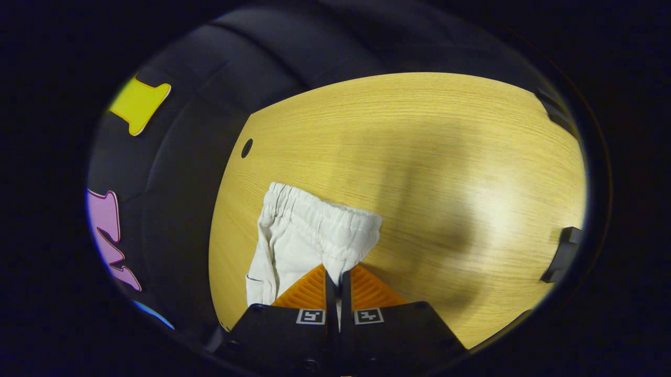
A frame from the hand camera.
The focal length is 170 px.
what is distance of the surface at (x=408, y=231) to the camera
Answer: Estimated at 0.119 m.
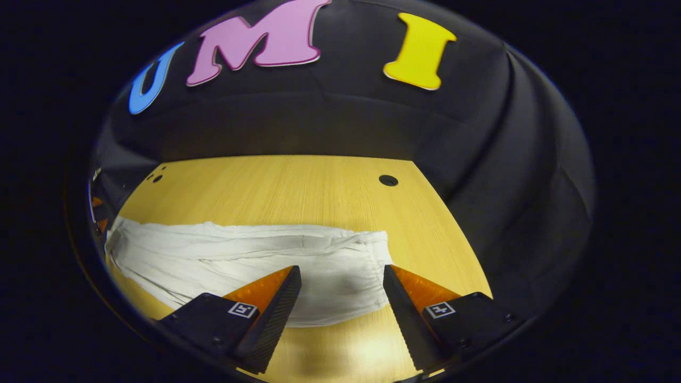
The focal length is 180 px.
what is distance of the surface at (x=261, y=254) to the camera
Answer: Estimated at 0.247 m.
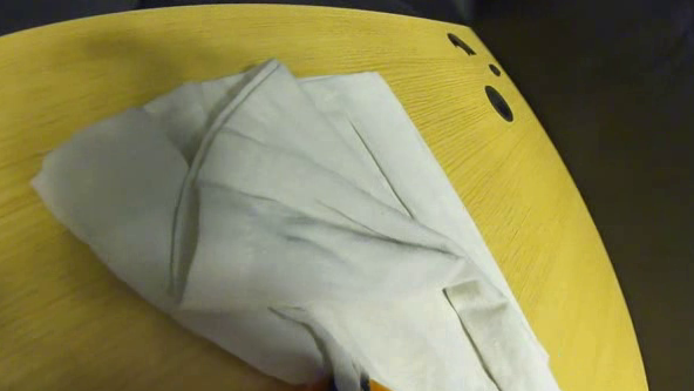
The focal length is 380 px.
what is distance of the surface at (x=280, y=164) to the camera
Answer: Estimated at 0.158 m.
